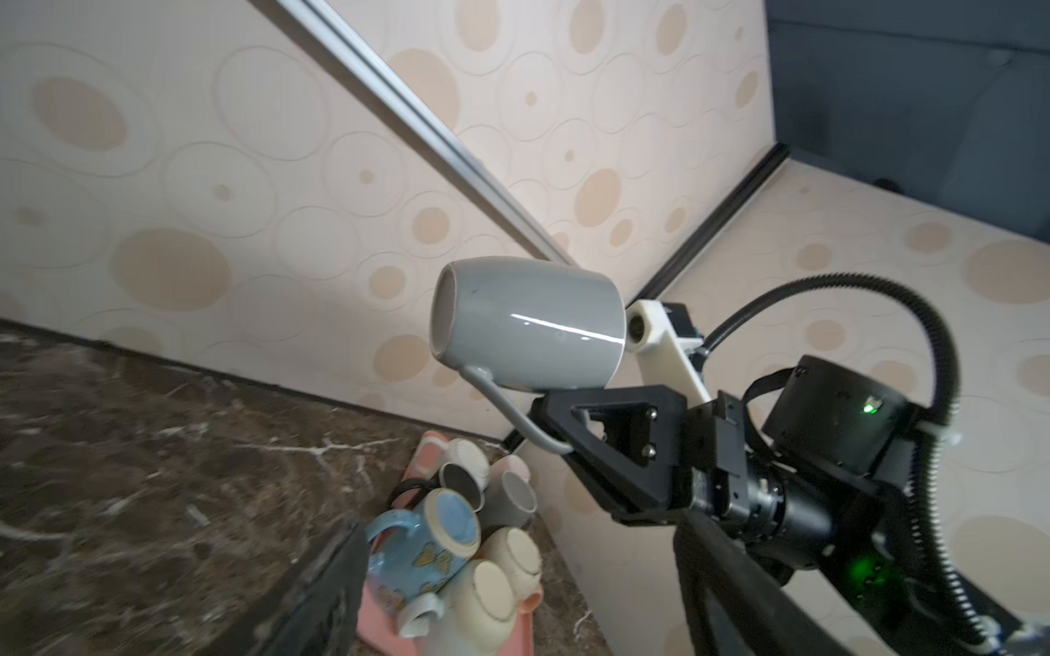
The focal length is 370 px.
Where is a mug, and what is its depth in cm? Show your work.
Pixel: (526, 320)
Edge pixels: (486, 396), (560, 264)
Span in pixels = sqrt((560 - 486)^2 + (396 - 264)^2) = 151 px
Actual span: about 8.2 cm
Distance = focal length * actual span / span in pixels = 370 * 8.2 / 151 = 20.1 cm
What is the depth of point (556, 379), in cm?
20.8
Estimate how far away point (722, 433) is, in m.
0.199
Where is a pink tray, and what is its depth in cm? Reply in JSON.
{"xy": [377, 630], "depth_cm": 40.5}
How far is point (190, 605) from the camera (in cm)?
31.2
